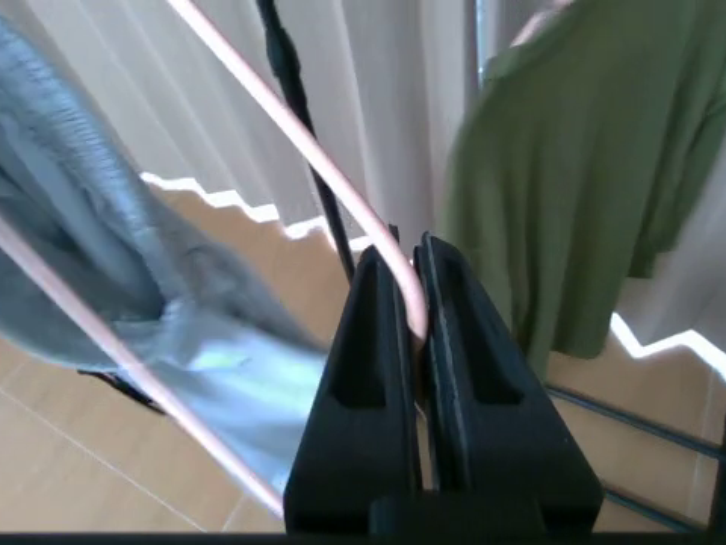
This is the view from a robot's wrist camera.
Of the spot at (713, 492) and the spot at (274, 273), the more distant from the viewpoint is the spot at (274, 273).
The estimated depth of the spot at (575, 392) from the camera is one hundred three centimetres.
Measured point to point, the spot at (274, 273) and the spot at (655, 382) are ninety-six centimetres apart.
Looking through the camera, the spot at (29, 492) is about one hundred twenty-four centimetres away.
The camera is separated from the spot at (682, 441) by ninety-four centimetres.
